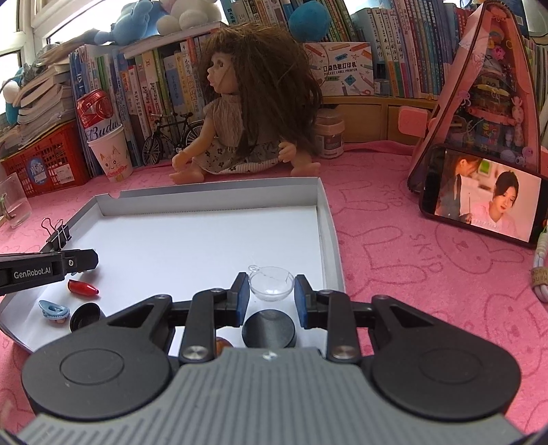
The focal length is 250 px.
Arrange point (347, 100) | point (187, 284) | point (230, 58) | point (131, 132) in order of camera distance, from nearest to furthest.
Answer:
point (187, 284) → point (230, 58) → point (347, 100) → point (131, 132)

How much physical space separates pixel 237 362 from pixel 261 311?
0.359 ft

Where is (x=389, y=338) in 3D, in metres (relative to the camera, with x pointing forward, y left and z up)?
(0.063, -0.034, -0.035)

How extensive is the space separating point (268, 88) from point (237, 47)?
70mm

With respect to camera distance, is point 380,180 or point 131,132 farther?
point 131,132

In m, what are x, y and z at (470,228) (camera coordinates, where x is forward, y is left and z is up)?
(0.211, -0.211, -0.011)

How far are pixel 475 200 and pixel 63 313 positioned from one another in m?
0.41

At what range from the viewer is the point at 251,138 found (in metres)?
0.35

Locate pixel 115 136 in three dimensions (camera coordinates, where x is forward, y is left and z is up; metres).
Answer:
(0.389, 0.285, 0.150)

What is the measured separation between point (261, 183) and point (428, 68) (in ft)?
1.34

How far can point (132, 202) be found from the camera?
295 millimetres

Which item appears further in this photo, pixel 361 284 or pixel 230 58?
pixel 230 58

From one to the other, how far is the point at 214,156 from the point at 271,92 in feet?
0.47

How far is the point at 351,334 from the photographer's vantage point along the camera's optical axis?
65 millimetres

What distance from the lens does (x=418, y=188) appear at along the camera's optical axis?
10.29 inches

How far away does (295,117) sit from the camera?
31.3 centimetres

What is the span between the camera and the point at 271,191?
0.897ft

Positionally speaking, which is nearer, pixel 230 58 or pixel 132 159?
pixel 230 58

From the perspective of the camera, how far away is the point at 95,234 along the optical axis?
273mm

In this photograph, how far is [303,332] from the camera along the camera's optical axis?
0.15m

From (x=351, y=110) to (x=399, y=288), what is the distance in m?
0.32

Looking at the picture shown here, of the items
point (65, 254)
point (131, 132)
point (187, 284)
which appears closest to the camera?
point (65, 254)

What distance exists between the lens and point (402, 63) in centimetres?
34.9
